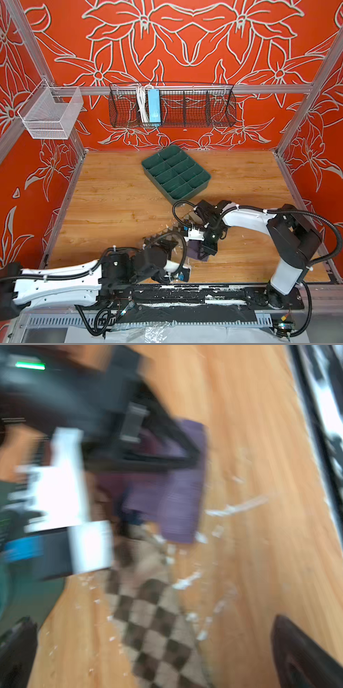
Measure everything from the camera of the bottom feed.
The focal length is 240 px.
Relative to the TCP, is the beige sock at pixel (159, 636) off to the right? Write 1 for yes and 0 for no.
1
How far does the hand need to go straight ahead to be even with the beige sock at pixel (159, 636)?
About 8.4 centimeters
